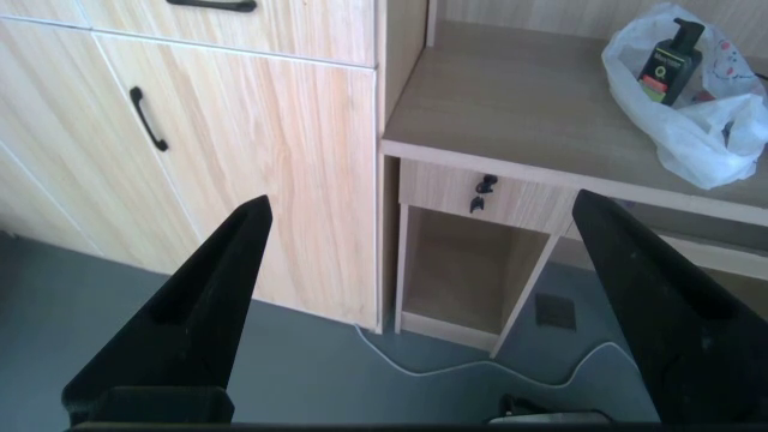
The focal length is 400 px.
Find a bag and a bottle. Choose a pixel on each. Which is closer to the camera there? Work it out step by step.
Bag: at (708, 133), depth: about 52.1 cm
Bottle: at (673, 61), depth: about 60.5 cm
Comparison: 52.1 < 60.5
Closer: bag
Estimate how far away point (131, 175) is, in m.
0.840
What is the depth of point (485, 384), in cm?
103.1
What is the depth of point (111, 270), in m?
1.244
